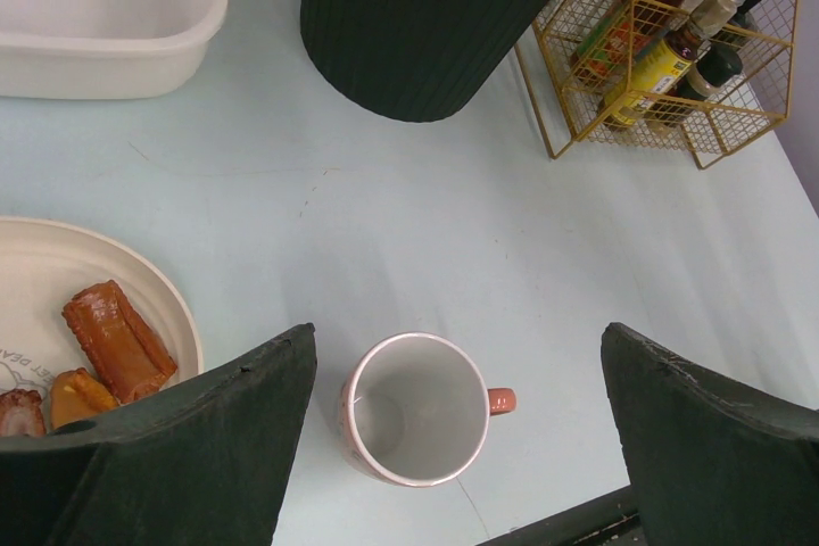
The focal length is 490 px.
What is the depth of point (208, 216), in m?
0.350
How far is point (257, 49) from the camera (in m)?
0.422
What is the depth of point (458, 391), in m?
0.287
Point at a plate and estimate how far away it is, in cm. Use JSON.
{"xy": [46, 258], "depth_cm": 28.9}
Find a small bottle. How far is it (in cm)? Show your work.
Location: (666, 65)
Endpoints: (653, 46), (682, 75)
Size in pixels = √((682 - 653)² + (75 - 46)²) = 41 px
Physical size ≈ 3.9 cm
Distance from the camera = focal length × physical size / size in pixels = 490 × 3.9 / 41 = 46.6 cm
